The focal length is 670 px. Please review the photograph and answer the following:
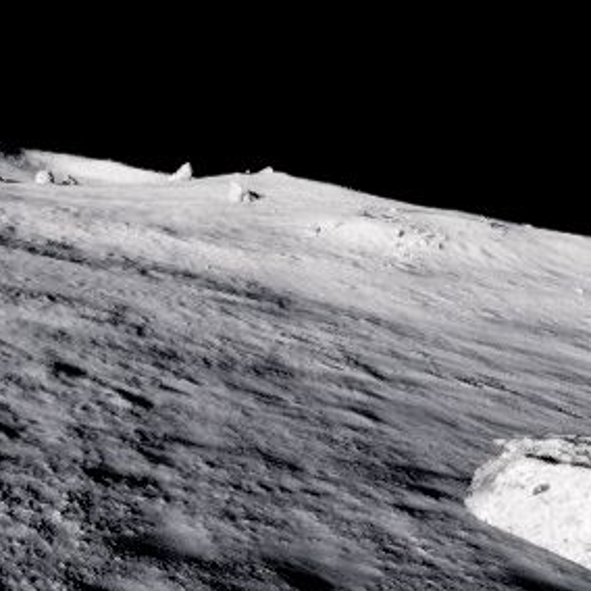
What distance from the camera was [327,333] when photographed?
24.9 meters

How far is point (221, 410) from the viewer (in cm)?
1255

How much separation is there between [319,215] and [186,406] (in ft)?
185

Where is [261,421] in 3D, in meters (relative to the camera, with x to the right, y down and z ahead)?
(-0.63, 2.40, 12.31)

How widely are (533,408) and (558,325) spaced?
2437cm

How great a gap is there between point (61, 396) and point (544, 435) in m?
10.3

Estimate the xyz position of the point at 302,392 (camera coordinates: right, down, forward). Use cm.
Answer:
(18, 230, 1526)

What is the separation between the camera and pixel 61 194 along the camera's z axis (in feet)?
273

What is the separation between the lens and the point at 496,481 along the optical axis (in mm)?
9129

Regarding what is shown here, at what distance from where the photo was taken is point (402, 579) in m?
6.55

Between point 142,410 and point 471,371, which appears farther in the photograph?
point 471,371

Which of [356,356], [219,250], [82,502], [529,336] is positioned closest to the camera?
[82,502]

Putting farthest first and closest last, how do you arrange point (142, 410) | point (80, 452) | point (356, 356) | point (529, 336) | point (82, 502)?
point (529, 336) → point (356, 356) → point (142, 410) → point (80, 452) → point (82, 502)

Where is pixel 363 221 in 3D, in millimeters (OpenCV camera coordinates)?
(6282, -6383, 62197)

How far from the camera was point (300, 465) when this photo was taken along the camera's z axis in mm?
10186

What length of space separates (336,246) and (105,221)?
18659 millimetres

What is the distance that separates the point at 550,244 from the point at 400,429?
5954 cm

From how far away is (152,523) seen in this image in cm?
713

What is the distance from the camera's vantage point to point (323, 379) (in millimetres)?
17057

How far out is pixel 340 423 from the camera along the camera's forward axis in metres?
13.1

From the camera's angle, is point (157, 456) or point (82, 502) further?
point (157, 456)

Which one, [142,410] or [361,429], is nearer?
[142,410]

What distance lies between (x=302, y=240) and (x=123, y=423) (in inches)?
1868
